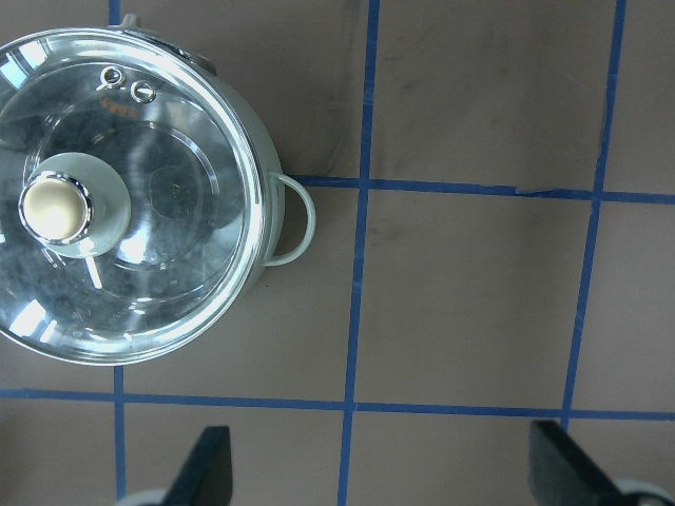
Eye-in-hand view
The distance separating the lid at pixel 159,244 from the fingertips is 27.9 centimeters.
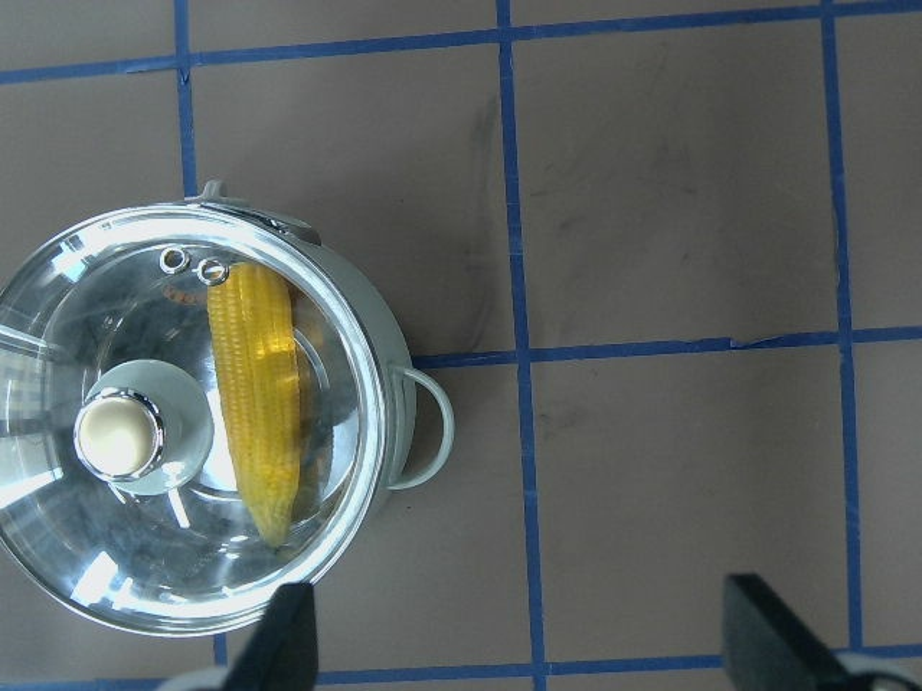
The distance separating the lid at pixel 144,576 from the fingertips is 32.2 centimeters.
